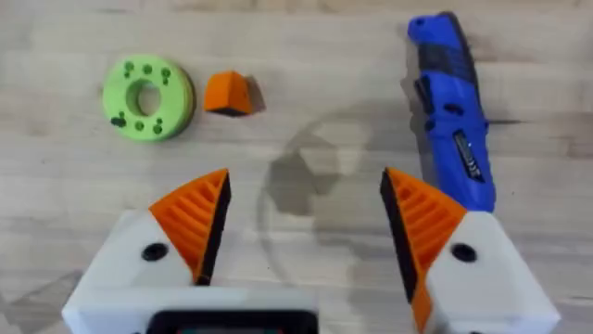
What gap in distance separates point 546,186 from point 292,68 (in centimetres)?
27.8

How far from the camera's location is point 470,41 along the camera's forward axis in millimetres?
332

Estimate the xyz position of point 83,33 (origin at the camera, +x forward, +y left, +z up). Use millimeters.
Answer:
(362, 232, 137)

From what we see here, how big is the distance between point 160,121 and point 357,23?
22.1 cm

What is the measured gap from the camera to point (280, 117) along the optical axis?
1.147 feet

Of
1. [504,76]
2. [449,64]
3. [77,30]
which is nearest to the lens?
[449,64]

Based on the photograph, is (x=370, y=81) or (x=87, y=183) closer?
(x=370, y=81)

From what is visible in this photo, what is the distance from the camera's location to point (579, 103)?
0.327 m

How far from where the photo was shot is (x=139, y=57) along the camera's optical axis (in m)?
0.337

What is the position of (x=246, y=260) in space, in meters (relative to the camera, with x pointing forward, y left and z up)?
(0.363, 0.059, -0.105)

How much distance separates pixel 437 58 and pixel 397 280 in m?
0.221

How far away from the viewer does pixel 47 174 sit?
374 millimetres

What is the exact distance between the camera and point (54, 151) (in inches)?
14.63

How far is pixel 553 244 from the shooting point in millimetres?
336

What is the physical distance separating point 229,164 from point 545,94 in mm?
321

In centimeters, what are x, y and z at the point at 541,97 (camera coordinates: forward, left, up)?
(32.9, -23.4, 6.2)

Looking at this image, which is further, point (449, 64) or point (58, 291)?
point (58, 291)

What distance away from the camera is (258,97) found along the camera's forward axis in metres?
0.350

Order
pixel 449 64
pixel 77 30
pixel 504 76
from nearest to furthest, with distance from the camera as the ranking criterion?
pixel 449 64, pixel 504 76, pixel 77 30

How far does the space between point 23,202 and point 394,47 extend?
17.14 inches

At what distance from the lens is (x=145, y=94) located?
0.357m

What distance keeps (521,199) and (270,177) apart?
252 millimetres

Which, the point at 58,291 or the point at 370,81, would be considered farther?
the point at 58,291
